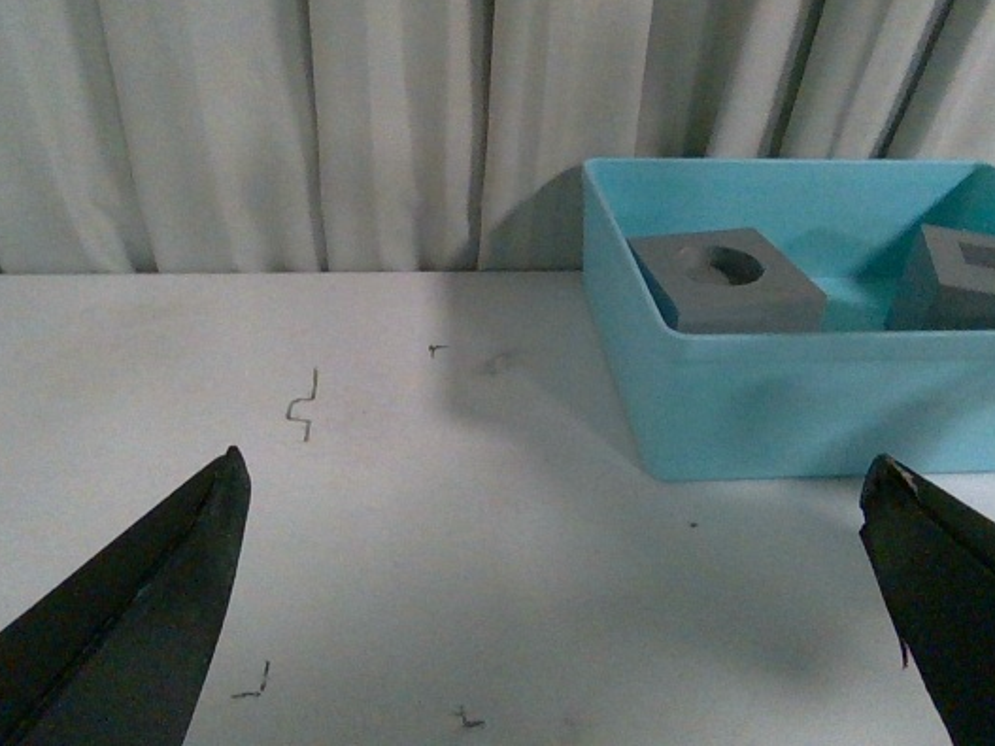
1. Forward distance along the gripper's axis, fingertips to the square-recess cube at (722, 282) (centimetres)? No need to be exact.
Around 33 cm forward.
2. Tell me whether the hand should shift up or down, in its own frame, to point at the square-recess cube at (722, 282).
You'd move down.
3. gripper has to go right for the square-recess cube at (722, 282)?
Yes
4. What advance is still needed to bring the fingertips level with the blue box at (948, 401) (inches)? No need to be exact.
I'd say 9 in.
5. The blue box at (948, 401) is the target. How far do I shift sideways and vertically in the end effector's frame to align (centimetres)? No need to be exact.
It's 24 cm right and 17 cm down.
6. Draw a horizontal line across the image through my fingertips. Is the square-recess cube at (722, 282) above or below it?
The square-recess cube at (722, 282) appears above the fingertips in the image.
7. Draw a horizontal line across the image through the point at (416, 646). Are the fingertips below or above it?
In the image, the fingertips are above the point at (416, 646).
